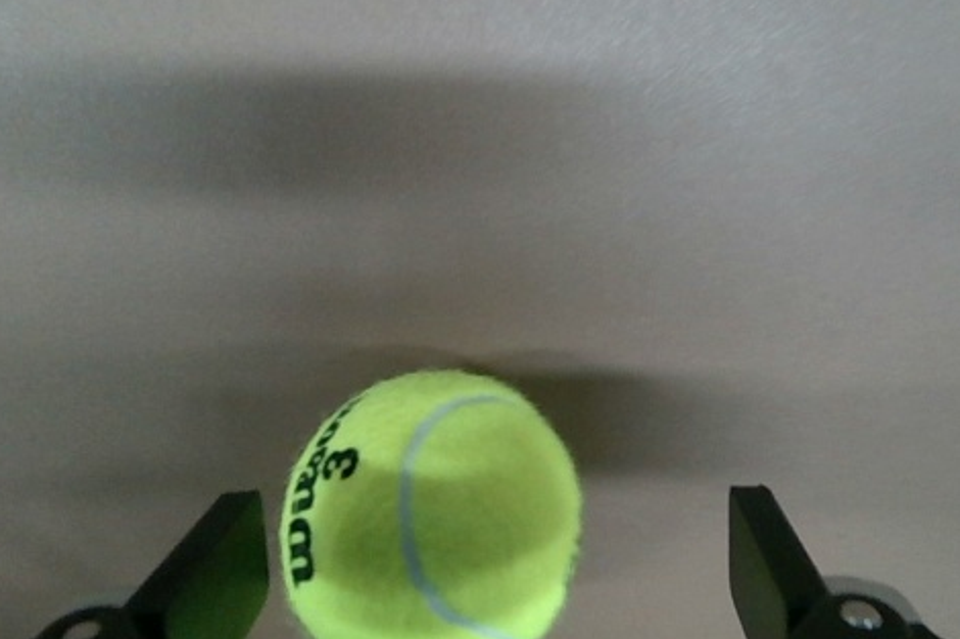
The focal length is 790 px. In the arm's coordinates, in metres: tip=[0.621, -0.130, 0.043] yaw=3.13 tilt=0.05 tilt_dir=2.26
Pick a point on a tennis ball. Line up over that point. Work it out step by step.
Tennis ball: pixel (429, 533)
Where the gripper would land: (498, 507)
Offset right in the image ~ -0.013 m
Offset up in the image ~ 0.001 m
Image right, in the arm's axes = (cos(yaw), sin(yaw)) = (cos(3.13), sin(3.13)) = (-1.000, 0.012)
Image up, in the arm's axes = (-sin(yaw), cos(yaw)) = (-0.012, -1.000)
Move = offset right * image right + offset up * image up = -0.013 * (-1.000, 0.012) + 0.001 * (-0.012, -1.000) = (0.013, -0.001) m
New position = tip + move = (0.621, -0.130) + (0.013, -0.001) = (0.634, -0.131) m
Length of the move = sqrt(0.013**2 + (-0.001)**2) = 0.013 m
Lined up already (within 0.02 m)? 0.013 < 0.02, so yes
